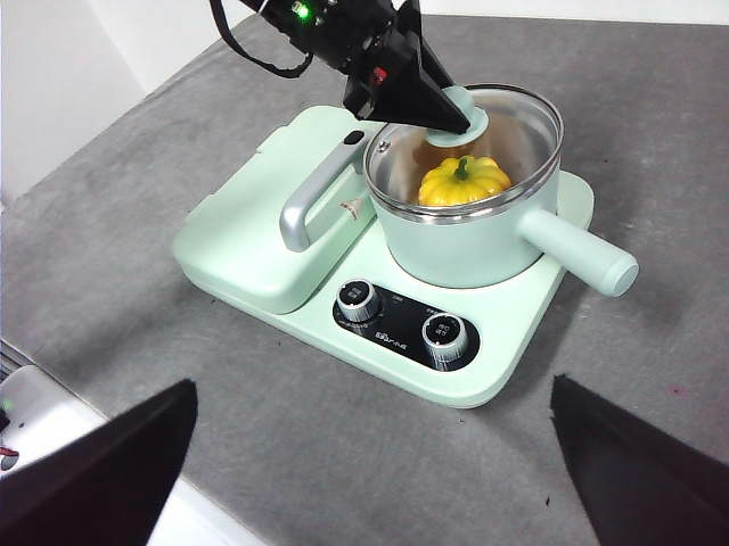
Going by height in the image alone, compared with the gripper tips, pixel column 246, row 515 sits lower.
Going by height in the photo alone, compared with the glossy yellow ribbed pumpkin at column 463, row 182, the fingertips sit lower.
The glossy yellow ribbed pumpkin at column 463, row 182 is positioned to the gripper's right.
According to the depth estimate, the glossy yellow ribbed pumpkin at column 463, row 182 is 17.2 inches from the camera.
